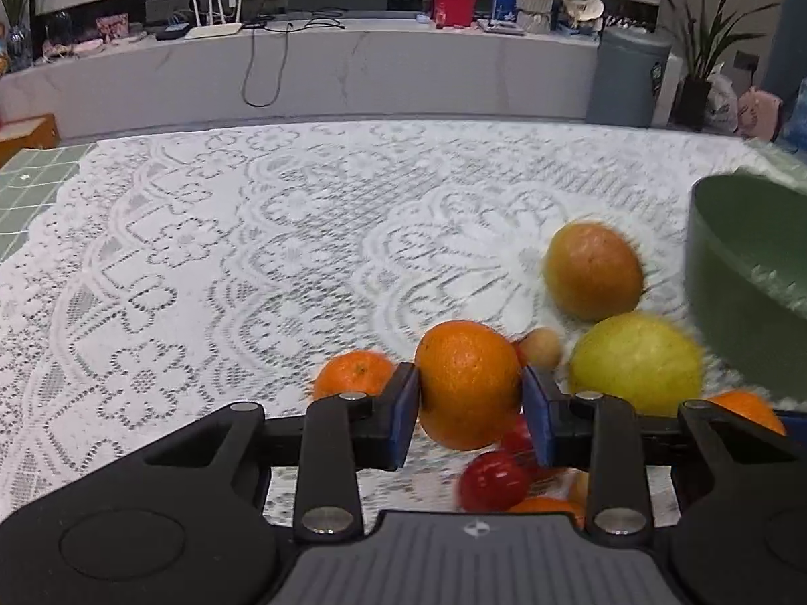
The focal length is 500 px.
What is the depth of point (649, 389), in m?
0.215
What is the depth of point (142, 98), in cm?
142.1
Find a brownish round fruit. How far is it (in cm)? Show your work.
Position in the image: (593, 276)
Endpoints: (546, 284), (636, 255)
Size in pixels = √((636 − 546)² + (284 − 255)²) = 95 px
Physical size ≈ 5.9 cm
Depth = focal length × physical size / size in pixels = 500 × 5.9 / 95 = 31.1 cm
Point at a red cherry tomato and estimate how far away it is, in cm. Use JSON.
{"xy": [493, 481], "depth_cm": 19.4}
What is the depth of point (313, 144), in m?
0.499
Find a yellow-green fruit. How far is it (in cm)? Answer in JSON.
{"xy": [634, 357], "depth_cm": 22.2}
